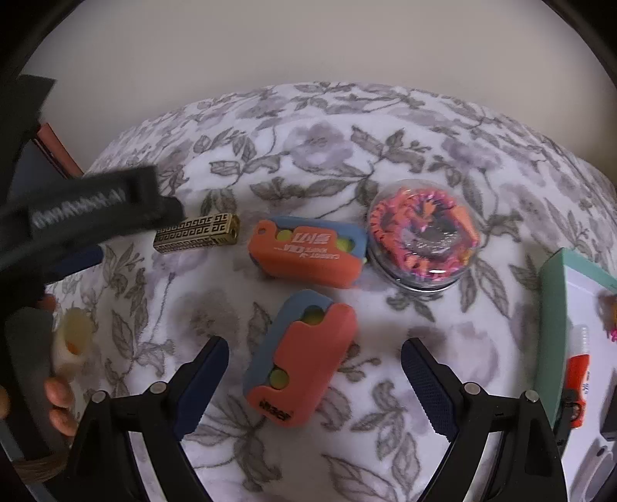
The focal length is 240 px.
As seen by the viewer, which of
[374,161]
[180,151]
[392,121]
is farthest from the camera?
[180,151]

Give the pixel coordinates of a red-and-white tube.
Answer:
(578,382)

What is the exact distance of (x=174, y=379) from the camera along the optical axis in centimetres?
7.3

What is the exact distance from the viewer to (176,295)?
0.528ft

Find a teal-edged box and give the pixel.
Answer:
(549, 339)

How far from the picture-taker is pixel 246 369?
131 mm

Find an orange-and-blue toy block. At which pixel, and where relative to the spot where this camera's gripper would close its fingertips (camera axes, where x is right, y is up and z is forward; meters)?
[309, 253], offset (-0.003, 0.047, 0.004)

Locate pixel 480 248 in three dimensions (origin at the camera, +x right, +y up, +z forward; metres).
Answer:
(0.119, 0.016, 0.138)

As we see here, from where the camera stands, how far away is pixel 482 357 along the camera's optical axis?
0.11 metres

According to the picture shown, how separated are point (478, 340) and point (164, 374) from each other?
210mm

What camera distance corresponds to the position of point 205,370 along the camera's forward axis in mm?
86

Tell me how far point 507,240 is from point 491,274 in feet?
0.13

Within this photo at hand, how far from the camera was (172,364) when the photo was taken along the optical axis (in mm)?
138

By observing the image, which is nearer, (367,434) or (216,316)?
(367,434)

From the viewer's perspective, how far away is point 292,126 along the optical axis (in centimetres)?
22.6

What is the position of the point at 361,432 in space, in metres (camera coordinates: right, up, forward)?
(0.027, -0.087, 0.106)

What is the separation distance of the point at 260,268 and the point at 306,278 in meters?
0.03

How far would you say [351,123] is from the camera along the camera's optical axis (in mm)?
213

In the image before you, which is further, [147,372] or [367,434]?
[147,372]

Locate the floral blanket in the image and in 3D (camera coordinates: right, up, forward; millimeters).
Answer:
(309, 126), at (-3, 154, 219)

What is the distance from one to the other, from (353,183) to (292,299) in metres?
0.11

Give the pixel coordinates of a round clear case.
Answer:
[422, 243]
